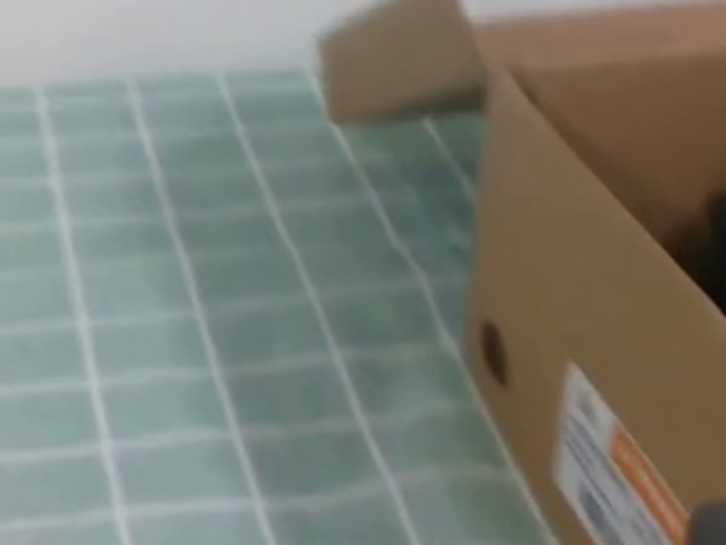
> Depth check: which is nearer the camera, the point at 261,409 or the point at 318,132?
point at 261,409
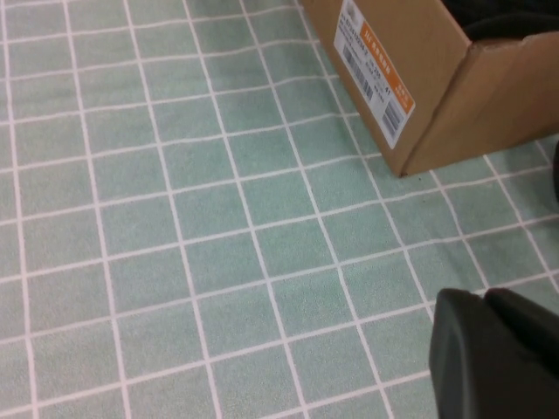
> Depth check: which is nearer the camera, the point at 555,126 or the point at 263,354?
point at 263,354
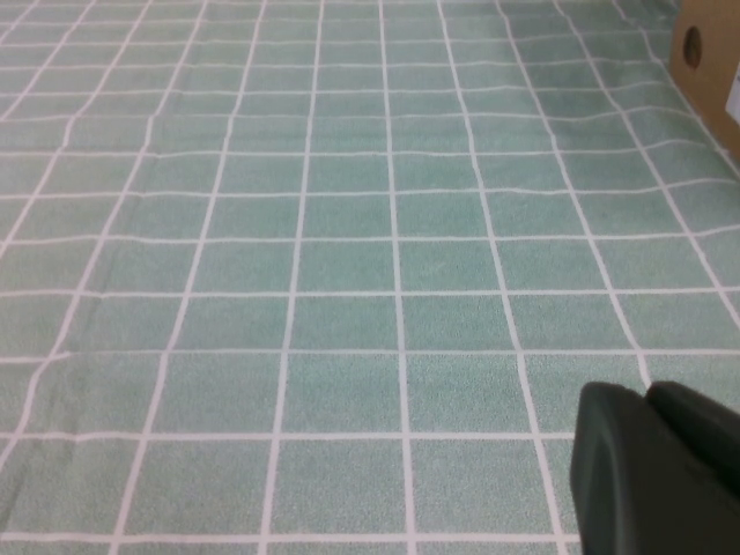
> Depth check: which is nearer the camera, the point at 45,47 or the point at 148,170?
point at 148,170
